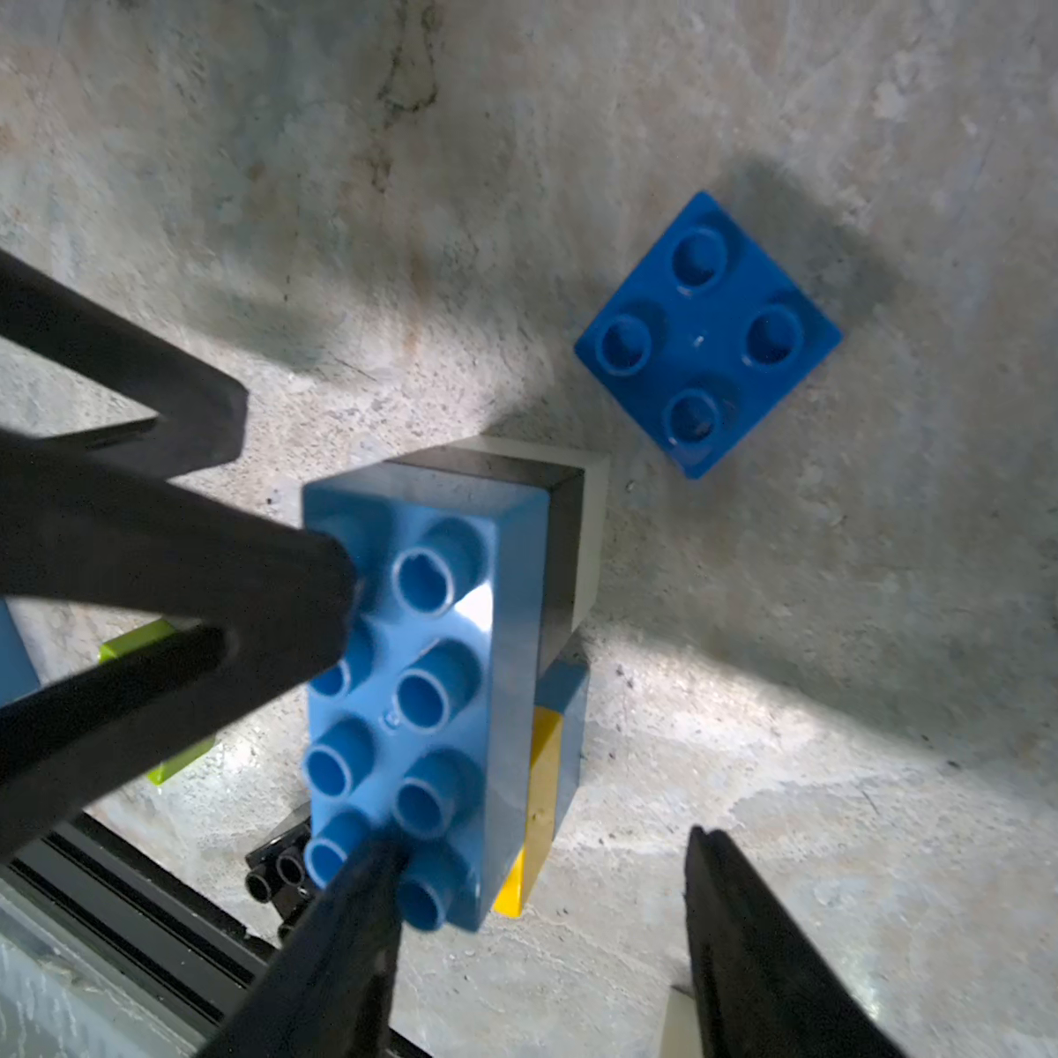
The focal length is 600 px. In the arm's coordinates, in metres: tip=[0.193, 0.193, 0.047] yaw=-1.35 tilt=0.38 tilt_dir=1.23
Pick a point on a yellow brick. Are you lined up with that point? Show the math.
Yellow brick: at (548, 751)
Spot straight below the gripper: (596, 716)
Gap right in the image ≈ -0.004 m
Gap up in the image ≈ 0.003 m
Image right, in the arm's axes = (cos(yaw), sin(yaw)) = (cos(-1.35), sin(-1.35)) = (0.219, -0.976)
Image up, in the arm's axes = (-sin(yaw), cos(yaw)) = (0.976, 0.219)
Move = gap right × image right + gap up × image up = -0.004 × (0.219, -0.976) + 0.003 × (0.976, 0.219) = (0.002, 0.005) m
Goal = tip + move = (0.193, 0.193) + (0.002, 0.005) = (0.195, 0.198) m
Distance to move = √(0.002² + 0.005²) = 0.005 m
Lined up (within 0.02 m)? 0.005 < 0.02, so yes
